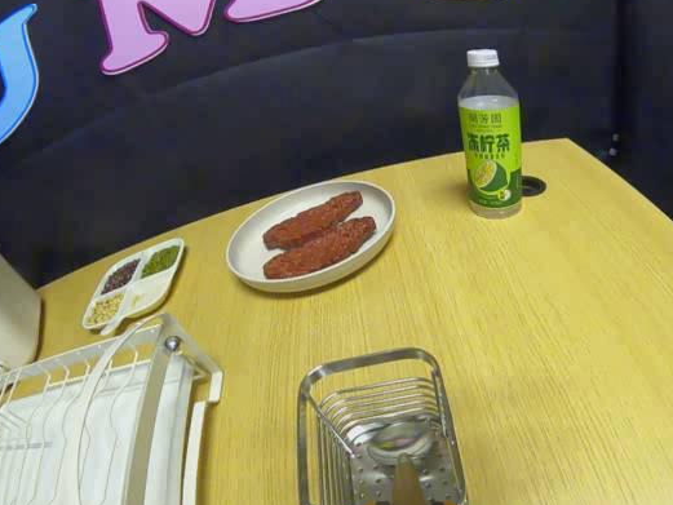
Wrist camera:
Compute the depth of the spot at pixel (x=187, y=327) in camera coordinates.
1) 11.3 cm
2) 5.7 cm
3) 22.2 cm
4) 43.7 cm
4)

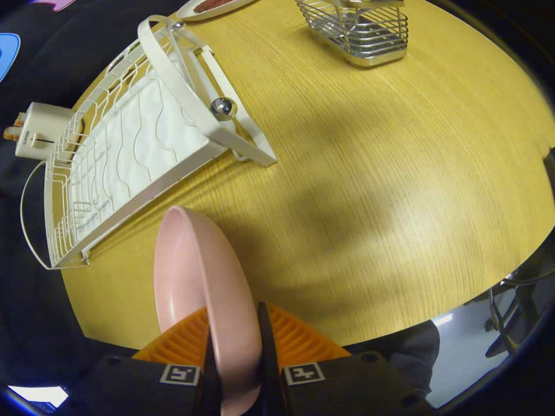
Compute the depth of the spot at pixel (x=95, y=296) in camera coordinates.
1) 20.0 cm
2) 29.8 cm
2)

